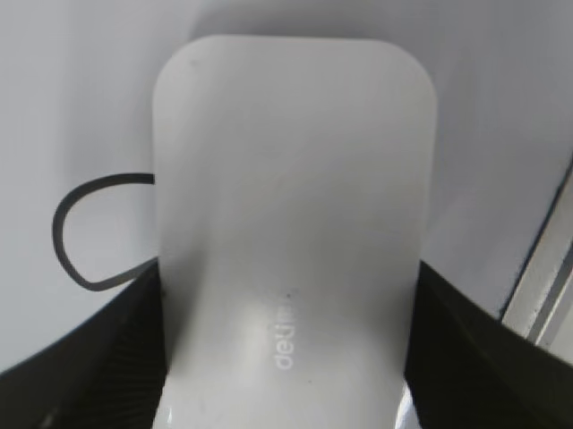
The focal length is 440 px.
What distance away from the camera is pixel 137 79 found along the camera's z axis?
12.0cm

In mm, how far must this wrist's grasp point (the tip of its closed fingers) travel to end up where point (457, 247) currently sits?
56

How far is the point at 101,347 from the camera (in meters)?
0.077

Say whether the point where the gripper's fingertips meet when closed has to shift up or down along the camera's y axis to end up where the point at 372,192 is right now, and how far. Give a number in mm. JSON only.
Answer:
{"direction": "up", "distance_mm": 27}

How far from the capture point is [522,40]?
0.114 metres

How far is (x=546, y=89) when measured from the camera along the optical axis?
0.387 feet

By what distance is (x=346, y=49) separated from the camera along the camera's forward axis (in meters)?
0.091

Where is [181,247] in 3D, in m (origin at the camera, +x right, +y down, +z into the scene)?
(-0.025, 0.011, 0.101)

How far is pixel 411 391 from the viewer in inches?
4.25

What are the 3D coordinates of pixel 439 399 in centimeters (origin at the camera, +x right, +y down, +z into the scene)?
(3.1, 4.2, 9.2)

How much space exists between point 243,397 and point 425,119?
0.256 ft

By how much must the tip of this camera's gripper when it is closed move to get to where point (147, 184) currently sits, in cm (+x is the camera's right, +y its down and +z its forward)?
(-4.1, -3.0, 1.0)

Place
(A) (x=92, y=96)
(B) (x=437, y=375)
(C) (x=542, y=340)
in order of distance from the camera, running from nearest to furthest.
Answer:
(B) (x=437, y=375), (A) (x=92, y=96), (C) (x=542, y=340)

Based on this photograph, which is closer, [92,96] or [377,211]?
[377,211]

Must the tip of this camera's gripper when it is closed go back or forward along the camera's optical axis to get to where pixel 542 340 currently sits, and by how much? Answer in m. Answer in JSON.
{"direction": "forward", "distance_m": 0.029}

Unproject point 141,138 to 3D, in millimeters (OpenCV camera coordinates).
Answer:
(-42, -17, 127)

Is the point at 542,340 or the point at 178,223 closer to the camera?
the point at 178,223

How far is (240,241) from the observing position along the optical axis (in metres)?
0.100

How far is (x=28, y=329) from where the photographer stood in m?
0.151

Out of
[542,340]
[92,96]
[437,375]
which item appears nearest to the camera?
[437,375]

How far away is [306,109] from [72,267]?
0.097 metres

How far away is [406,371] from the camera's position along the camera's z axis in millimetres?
110

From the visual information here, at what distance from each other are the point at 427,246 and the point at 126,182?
93 mm

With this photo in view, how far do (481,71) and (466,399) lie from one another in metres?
0.081

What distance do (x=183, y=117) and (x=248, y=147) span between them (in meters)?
0.015

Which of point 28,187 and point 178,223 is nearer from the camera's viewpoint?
point 178,223

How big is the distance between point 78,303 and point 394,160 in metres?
0.115
